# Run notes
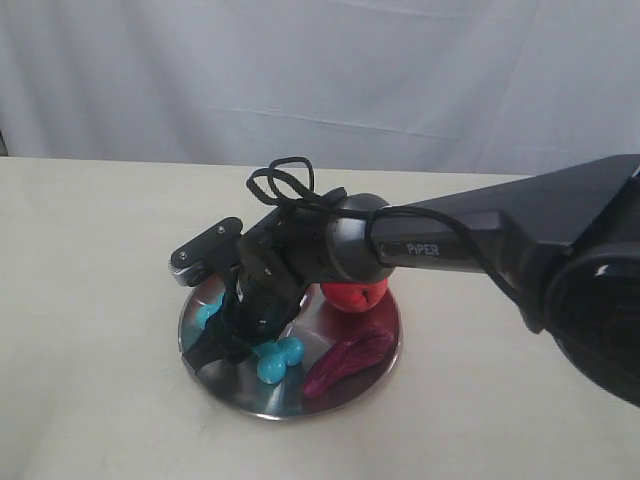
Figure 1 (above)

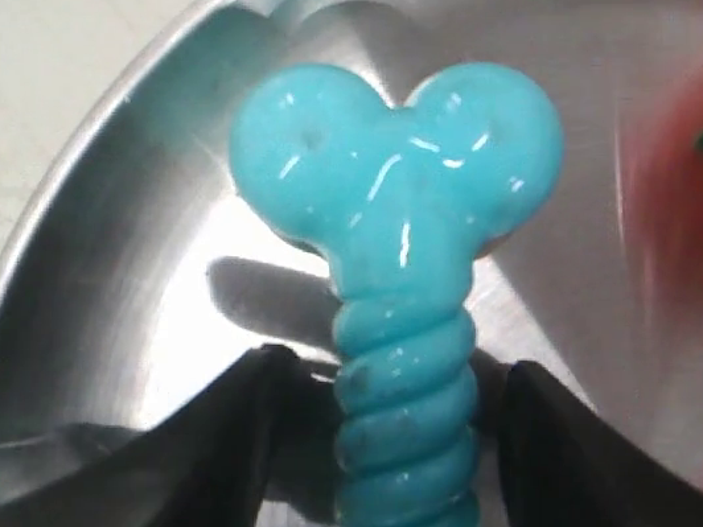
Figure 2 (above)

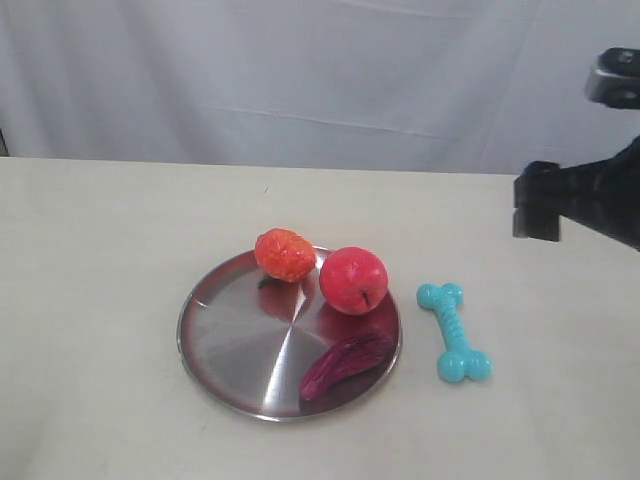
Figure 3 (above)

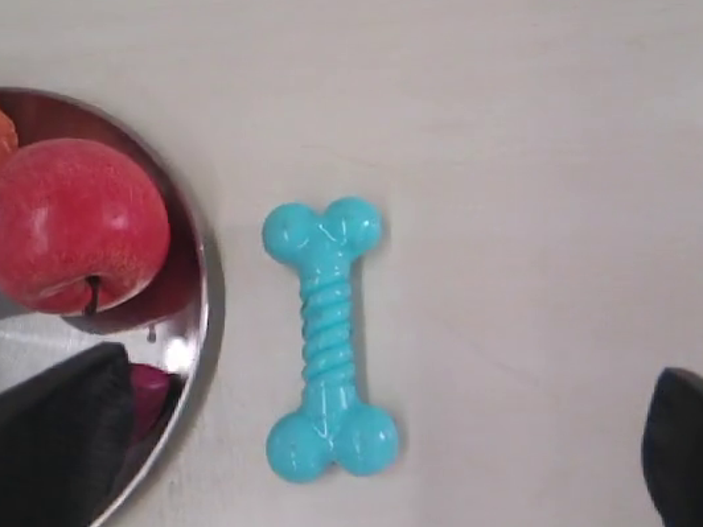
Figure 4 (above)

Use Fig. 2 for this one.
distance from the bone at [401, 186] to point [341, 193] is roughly 10 millimeters
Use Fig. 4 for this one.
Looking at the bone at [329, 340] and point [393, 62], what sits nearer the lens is the bone at [329, 340].
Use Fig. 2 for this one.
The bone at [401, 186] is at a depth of 104 millimeters.
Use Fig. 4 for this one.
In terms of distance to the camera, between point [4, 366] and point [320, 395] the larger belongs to point [4, 366].
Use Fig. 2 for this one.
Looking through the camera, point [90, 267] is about 120 millimeters away.
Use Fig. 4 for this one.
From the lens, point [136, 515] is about 323 millimeters away.
